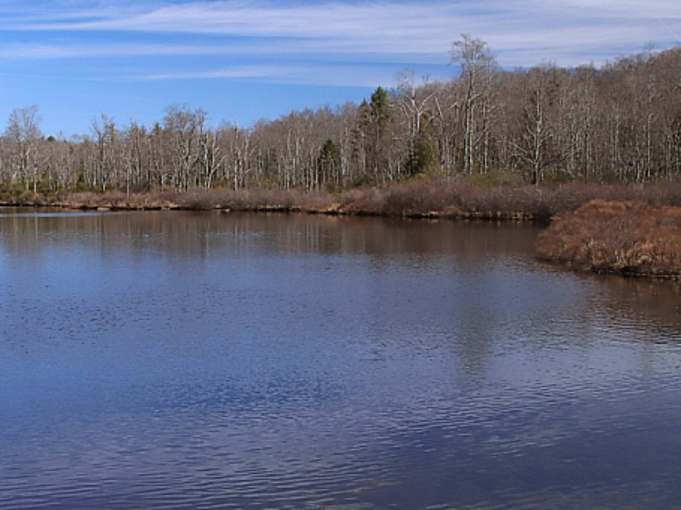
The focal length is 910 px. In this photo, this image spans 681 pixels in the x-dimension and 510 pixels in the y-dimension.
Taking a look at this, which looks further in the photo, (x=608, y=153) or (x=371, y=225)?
(x=608, y=153)

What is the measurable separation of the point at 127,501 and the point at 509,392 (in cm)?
713

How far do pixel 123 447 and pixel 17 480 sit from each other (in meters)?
1.57

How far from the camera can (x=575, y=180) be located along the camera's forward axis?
7050 cm

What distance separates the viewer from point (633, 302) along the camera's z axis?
24.1 meters

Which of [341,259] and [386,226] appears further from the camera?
[386,226]

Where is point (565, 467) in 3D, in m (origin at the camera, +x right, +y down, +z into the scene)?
(2.48, 2.41, 10.87)

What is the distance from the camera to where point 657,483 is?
10429mm

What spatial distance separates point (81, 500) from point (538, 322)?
536 inches

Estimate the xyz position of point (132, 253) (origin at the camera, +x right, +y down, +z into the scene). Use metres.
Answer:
(-8.62, -0.06, 36.98)

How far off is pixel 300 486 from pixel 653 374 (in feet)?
27.6

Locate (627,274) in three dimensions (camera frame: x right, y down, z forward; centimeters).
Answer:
(874, 63, 3040)

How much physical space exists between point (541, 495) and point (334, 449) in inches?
95.6

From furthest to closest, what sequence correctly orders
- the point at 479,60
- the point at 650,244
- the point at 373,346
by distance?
the point at 479,60 → the point at 650,244 → the point at 373,346

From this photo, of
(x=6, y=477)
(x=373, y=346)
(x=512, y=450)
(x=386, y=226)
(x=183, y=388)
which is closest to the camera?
(x=6, y=477)

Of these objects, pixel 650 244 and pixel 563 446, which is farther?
pixel 650 244

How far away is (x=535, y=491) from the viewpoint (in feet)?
32.6

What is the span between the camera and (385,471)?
10.3m

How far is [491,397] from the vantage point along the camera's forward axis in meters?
14.0

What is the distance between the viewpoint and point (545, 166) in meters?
80.4

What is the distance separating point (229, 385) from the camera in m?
13.9

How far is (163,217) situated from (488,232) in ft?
89.0

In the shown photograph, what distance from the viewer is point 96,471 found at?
974cm
